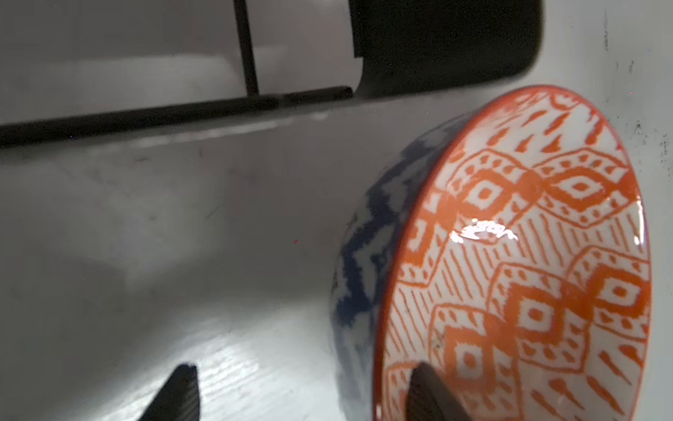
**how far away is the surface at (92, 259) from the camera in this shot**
105 mm

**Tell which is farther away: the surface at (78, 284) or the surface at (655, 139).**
the surface at (655, 139)

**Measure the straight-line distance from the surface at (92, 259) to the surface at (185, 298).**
27 mm

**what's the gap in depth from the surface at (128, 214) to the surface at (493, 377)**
58 mm

